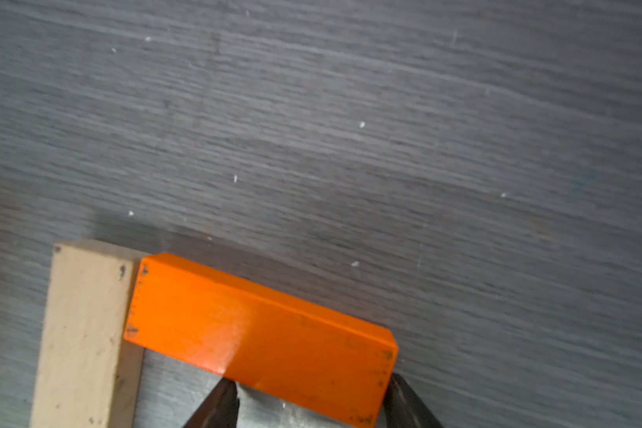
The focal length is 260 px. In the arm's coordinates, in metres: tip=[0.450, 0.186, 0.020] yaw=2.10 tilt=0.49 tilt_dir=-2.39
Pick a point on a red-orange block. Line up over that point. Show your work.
Red-orange block: at (258, 337)
Going straight down, the gripper lands at: (318, 386)
Offset right in the image ≈ -0.019 m
Offset up in the image ≈ 0.019 m
Image right, in the arm's axes = (cos(yaw), sin(yaw)) = (cos(2.10), sin(2.10)) = (-0.505, 0.863)
Image up, in the arm's axes = (-sin(yaw), cos(yaw)) = (-0.863, -0.505)
Move = offset right · image right + offset up · image up = -0.019 · (-0.505, 0.863) + 0.019 · (-0.863, -0.505) = (-0.007, -0.026) m
New position = tip + move = (0.450, 0.186) + (-0.007, -0.026) = (0.443, 0.160) m
Length of the move = √((-0.007)² + (-0.026)²) = 0.027 m
Already lined up (within 0.02 m)? 0.027 ≥ 0.02, so no
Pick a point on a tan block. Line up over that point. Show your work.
Tan block: at (83, 349)
Going straight down, the gripper lands at: (318, 386)
Offset right in the image ≈ -0.083 m
Offset up in the image ≈ 0.013 m
Image right, in the arm's axes = (cos(yaw), sin(yaw)) = (cos(2.10), sin(2.10)) = (-0.505, 0.863)
Image up, in the arm's axes = (-sin(yaw), cos(yaw)) = (-0.863, -0.505)
Move = offset right · image right + offset up · image up = -0.083 · (-0.505, 0.863) + 0.013 · (-0.863, -0.505) = (0.031, -0.078) m
New position = tip + move = (0.450, 0.186) + (0.031, -0.078) = (0.481, 0.108) m
Length of the move = √(0.031² + (-0.078)²) = 0.084 m
Already lined up (within 0.02 m)? 0.084 ≥ 0.02, so no
